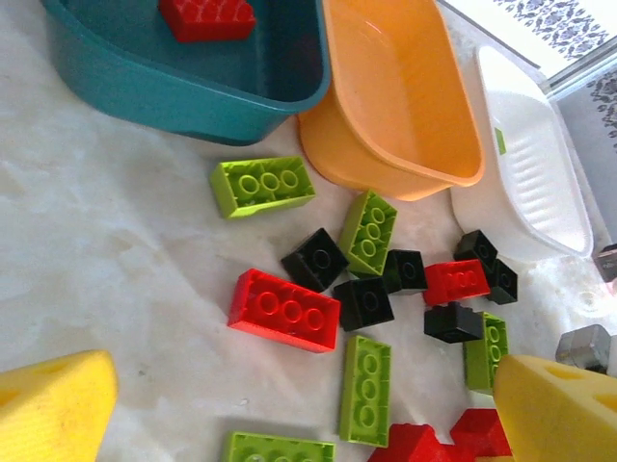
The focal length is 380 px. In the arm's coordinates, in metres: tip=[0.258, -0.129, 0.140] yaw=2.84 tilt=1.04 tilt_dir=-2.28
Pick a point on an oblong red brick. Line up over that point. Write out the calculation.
Oblong red brick: at (285, 310)
Where the gripper would land: (161, 395)
Error right in the picture ≈ 0.059 m
Error up in the picture ≈ 0.048 m
Picture right, in the arm's axes = (cos(yaw), sin(yaw)) = (cos(2.84), sin(2.84)) = (-0.955, 0.297)
Picture up, in the arm's axes = (-sin(yaw), cos(yaw)) = (-0.297, -0.955)
Move = error right × picture right + error up × picture up = 0.059 × (-0.955, 0.297) + 0.048 × (-0.297, -0.955) = (-0.071, -0.028) m
Target = tip + move = (0.258, -0.129) + (-0.071, -0.028) = (0.187, -0.157) m
Length of the move = √((-0.071)² + (-0.028)²) = 0.076 m
Already lined up (within 0.02 m)? 0.076 ≥ 0.02, so no
